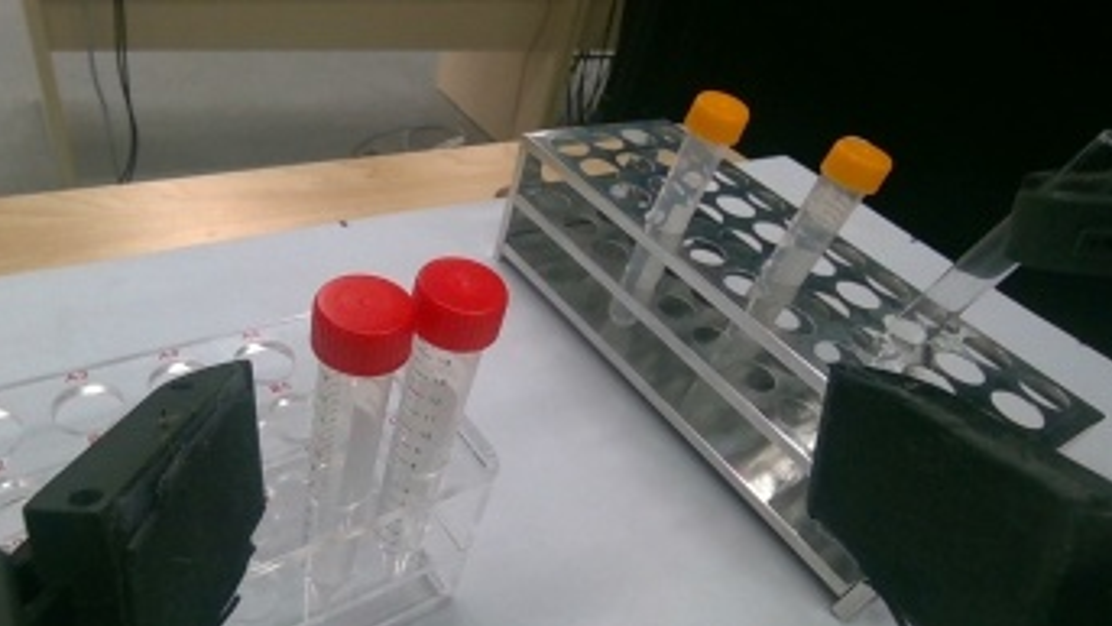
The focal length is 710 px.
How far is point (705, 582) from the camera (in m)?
0.264
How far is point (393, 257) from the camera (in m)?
0.377
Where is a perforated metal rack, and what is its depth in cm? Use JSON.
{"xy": [744, 403], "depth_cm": 27.3}
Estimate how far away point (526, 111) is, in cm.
182.8
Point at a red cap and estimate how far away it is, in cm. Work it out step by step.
Pixel: (361, 313)
Opposite edges: (312, 325), (410, 325)
Size in pixels = 410 - 312 = 98 px
Physical size: about 1.9 cm
Distance = focal length * physical size / size in pixels = 710 * 1.9 / 98 = 13.8 cm
